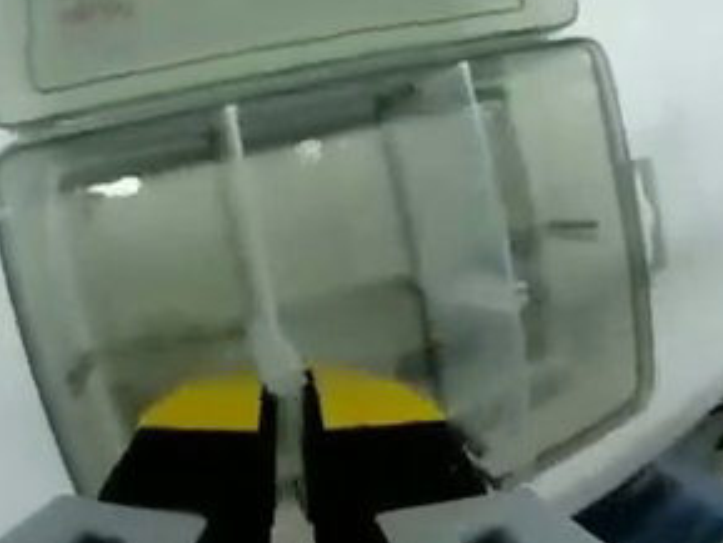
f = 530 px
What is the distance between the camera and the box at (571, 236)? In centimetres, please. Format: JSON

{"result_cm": 17}

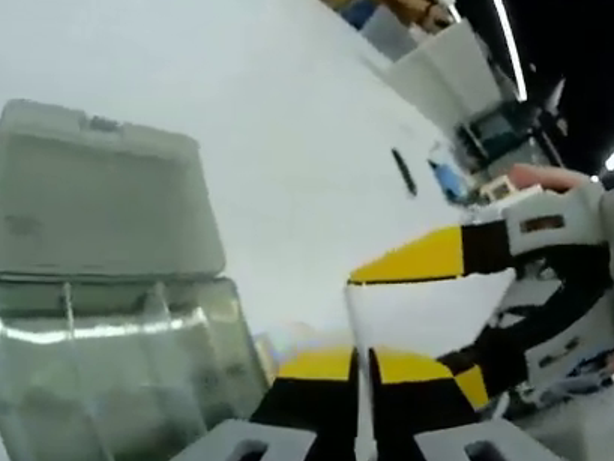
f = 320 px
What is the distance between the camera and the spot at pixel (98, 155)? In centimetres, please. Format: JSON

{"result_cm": 19}

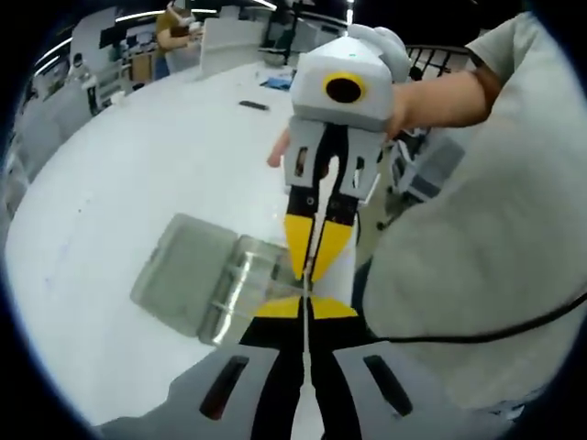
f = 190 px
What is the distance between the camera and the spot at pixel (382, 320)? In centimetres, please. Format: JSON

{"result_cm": 22}

